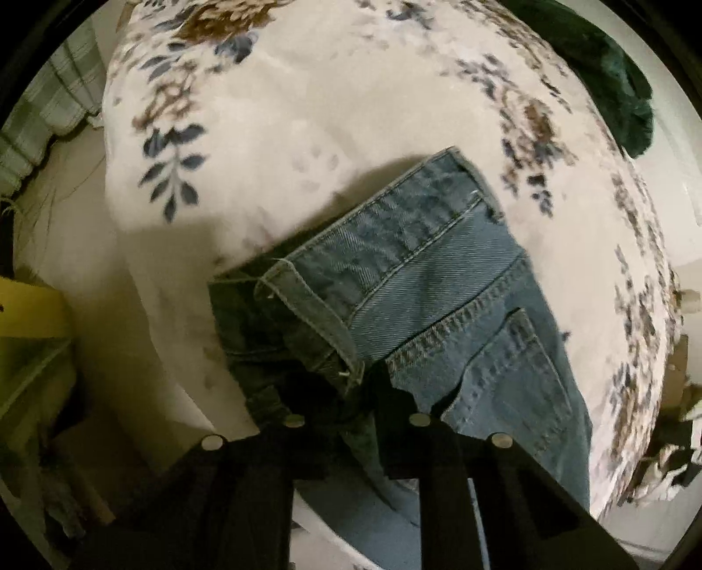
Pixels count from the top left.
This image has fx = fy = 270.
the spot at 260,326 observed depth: 4.3 inches
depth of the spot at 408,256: 4.7 inches
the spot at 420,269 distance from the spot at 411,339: 1.3 inches
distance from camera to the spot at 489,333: 5.2 inches
